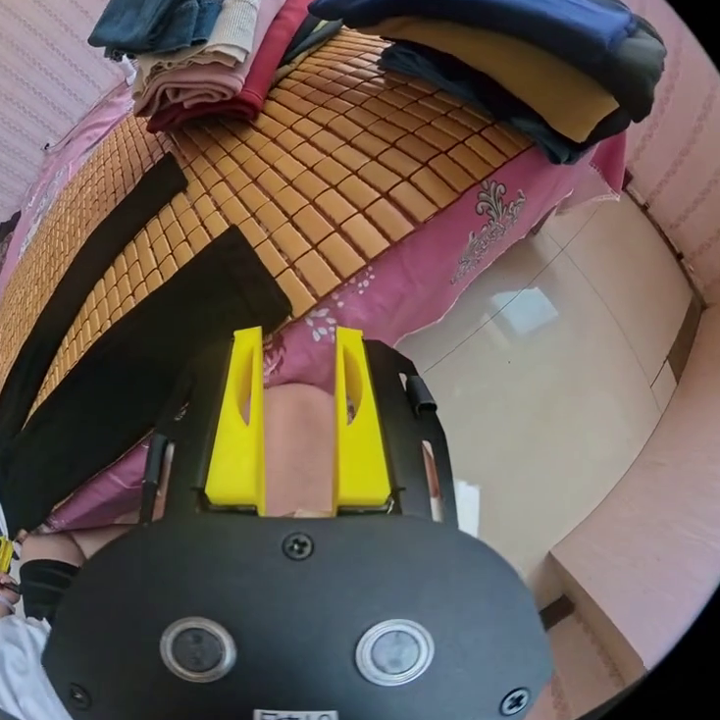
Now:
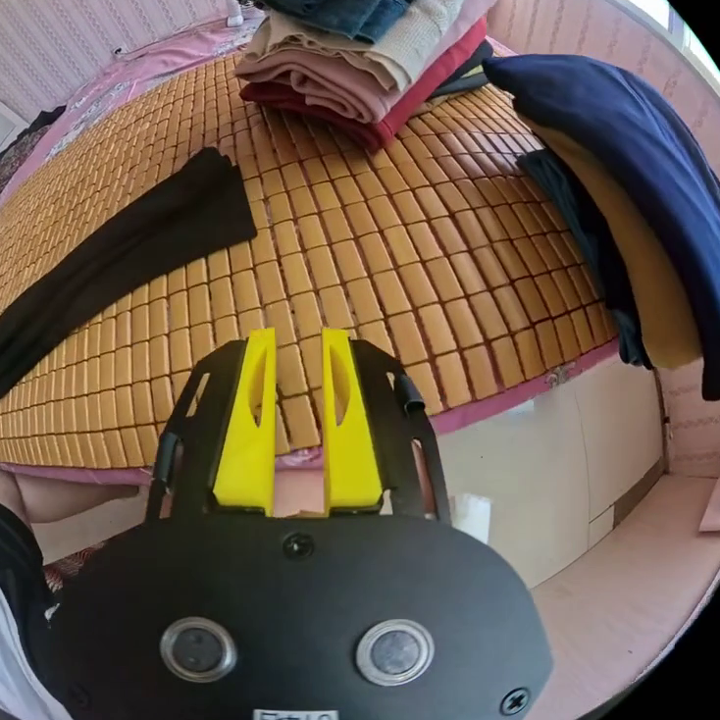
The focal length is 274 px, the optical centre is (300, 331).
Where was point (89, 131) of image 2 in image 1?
[47, 218]
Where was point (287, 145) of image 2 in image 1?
[193, 148]
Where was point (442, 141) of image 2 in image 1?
[308, 84]
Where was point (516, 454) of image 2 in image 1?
[544, 347]
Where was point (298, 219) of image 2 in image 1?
[210, 190]
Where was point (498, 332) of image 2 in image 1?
[393, 182]
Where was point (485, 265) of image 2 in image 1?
[363, 145]
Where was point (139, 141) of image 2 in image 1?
[87, 203]
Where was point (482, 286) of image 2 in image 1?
[365, 160]
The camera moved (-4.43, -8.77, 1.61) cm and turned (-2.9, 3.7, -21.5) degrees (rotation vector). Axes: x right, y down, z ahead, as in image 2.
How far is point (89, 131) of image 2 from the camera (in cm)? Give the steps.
Same point in image 1: (47, 218)
Lens distortion: too large to triangulate
Depth by eye: about 43.7 cm
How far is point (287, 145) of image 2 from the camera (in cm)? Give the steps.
Same point in image 1: (193, 148)
Lens distortion: too large to triangulate
Depth by eye: about 25.2 cm
